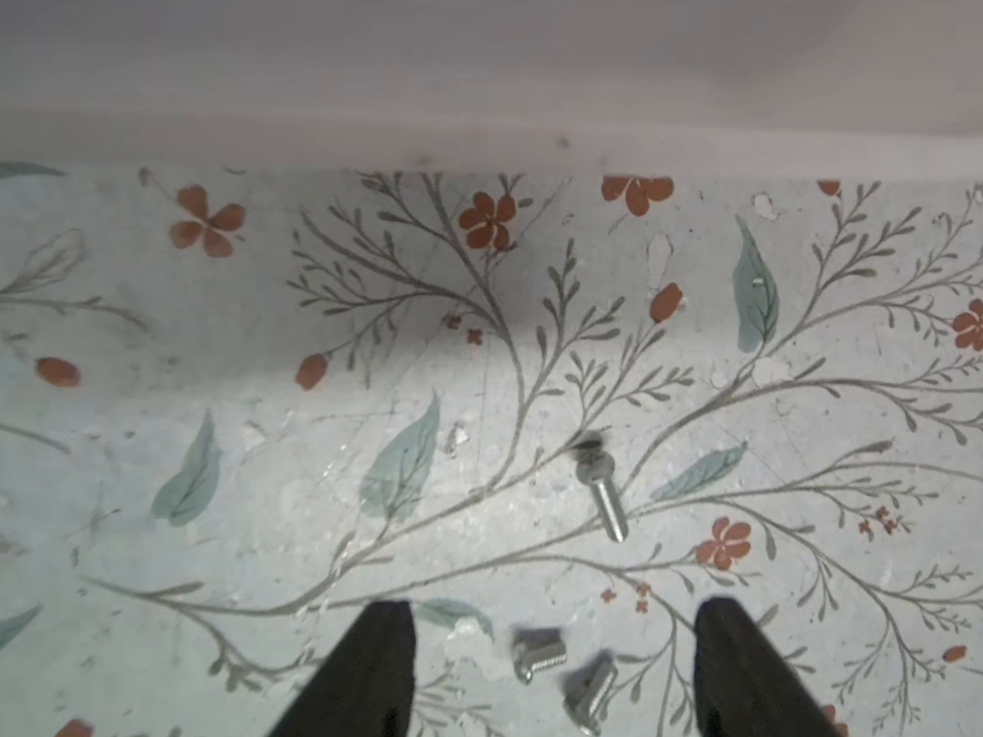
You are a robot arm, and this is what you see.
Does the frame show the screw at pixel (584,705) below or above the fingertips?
Below
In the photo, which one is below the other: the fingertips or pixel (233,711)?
Pixel (233,711)
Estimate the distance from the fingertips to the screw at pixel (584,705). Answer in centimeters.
About 8.2 centimeters
